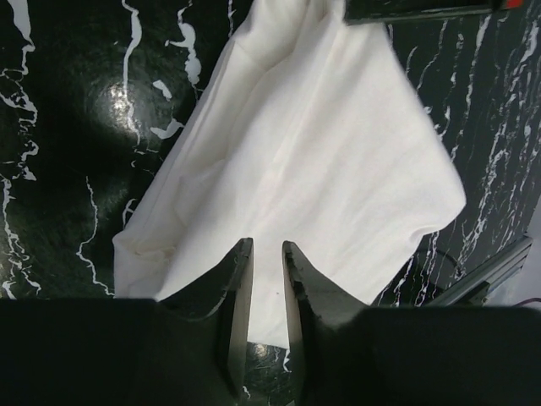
Prompt: What's the distance from my viewpoint to pixel [482, 128]? I need it in mm. Roughly is fine. Digits only.
Response: 390

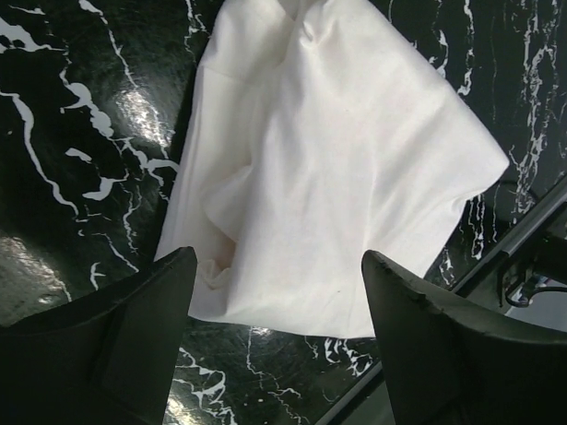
Prompt: What's the distance from my viewpoint to pixel [422, 202]? I need it in mm. Roughly is fine. Digits only.
Response: 274

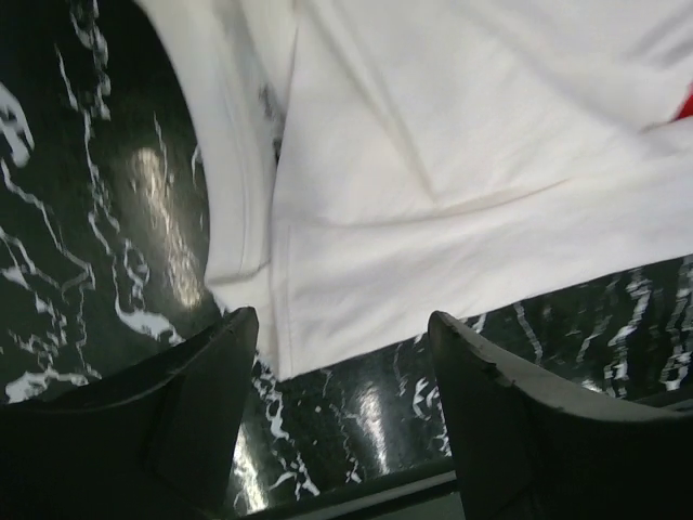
Prompt: What's the distance from my viewpoint to pixel [384, 493]? I need it in mm. Roughly is fine. Digits only.
Response: 348

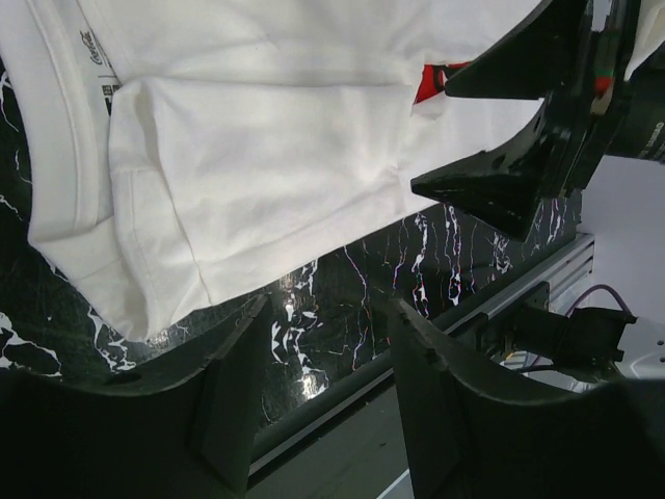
Prompt: What's the distance from my viewpoint to pixel [321, 257]? I need it in mm. Roughly is fine. Digits only.
Response: 336

